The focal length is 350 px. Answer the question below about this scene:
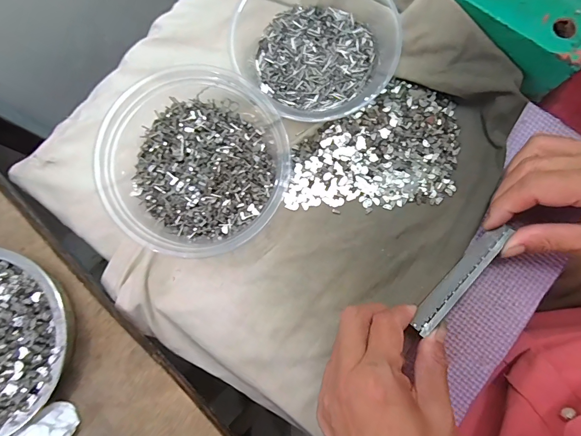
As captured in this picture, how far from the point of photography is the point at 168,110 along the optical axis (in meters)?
0.27

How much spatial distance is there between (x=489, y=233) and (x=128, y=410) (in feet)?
0.92

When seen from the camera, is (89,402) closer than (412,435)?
No

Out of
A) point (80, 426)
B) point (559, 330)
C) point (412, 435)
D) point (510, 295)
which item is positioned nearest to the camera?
point (412, 435)

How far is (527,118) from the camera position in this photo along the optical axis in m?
0.28

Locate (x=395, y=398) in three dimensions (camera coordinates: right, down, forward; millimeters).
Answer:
(55, 96, 187)

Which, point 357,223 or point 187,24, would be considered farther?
point 187,24

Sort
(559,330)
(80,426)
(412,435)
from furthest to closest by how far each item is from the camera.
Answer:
1. (559,330)
2. (80,426)
3. (412,435)

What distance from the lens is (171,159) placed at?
263 millimetres

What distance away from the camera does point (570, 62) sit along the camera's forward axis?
0.24m

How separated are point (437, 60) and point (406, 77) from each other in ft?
0.09

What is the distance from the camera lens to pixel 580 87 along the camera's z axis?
0.962 ft

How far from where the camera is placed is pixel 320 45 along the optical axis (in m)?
0.28

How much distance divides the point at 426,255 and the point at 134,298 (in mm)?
226

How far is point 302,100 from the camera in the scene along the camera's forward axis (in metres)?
0.28

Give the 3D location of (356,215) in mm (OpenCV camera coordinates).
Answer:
(52, -2, 277)

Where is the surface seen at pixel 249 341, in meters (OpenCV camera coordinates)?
(-0.031, 0.094, 0.269)

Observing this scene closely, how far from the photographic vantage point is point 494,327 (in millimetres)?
265

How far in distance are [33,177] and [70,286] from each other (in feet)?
0.39

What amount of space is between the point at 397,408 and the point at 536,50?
25.4 centimetres

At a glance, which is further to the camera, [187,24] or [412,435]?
[187,24]

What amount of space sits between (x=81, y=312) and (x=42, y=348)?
0.03 meters

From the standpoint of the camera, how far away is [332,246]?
0.902ft
